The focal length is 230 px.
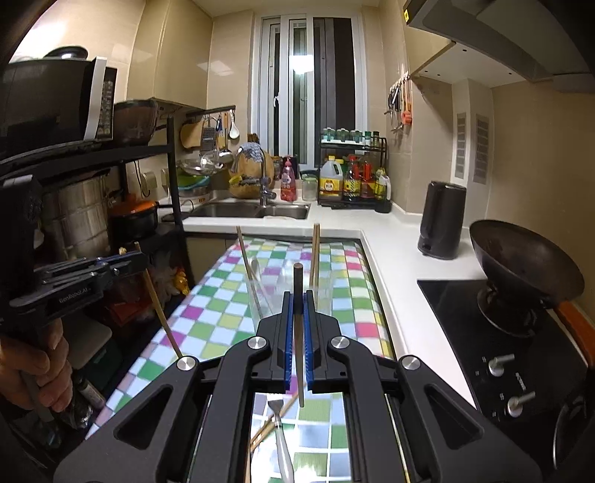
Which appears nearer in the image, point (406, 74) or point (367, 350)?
point (367, 350)

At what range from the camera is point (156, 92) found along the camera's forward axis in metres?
0.783

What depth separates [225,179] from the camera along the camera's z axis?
145.0cm

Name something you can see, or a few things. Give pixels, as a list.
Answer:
- metal spoon (280,442)
- black rack (86,156)

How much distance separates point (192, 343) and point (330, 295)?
299 millimetres

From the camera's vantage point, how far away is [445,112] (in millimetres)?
744

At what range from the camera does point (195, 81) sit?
1076mm

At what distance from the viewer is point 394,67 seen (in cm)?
90.2

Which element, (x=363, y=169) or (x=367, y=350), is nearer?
(x=367, y=350)

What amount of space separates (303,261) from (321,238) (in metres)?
0.218

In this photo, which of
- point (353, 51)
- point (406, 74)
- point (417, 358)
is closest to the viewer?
point (417, 358)

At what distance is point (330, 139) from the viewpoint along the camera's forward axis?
119.0cm

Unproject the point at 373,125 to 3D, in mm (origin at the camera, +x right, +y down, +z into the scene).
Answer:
(480, -746, 1250)

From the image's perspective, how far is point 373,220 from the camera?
104.1 cm

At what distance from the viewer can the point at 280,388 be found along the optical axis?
0.218 feet

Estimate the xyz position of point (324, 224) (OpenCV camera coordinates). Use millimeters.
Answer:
(118, -84, 973)

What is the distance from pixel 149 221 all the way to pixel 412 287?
0.971 meters

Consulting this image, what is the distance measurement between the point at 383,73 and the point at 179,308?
1631 millimetres
